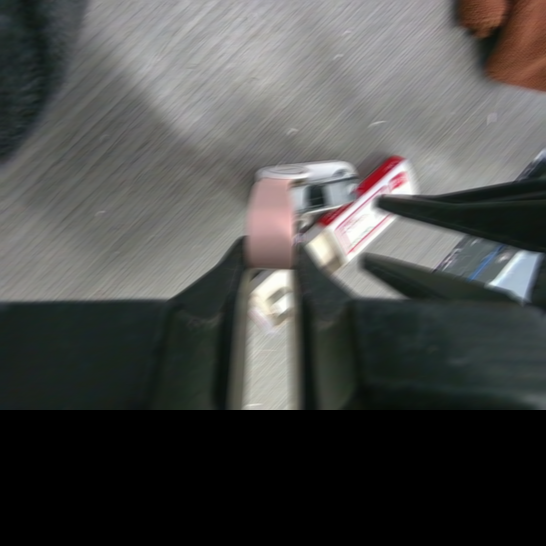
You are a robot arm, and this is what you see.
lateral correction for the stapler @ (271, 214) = Right by 0.002 meters
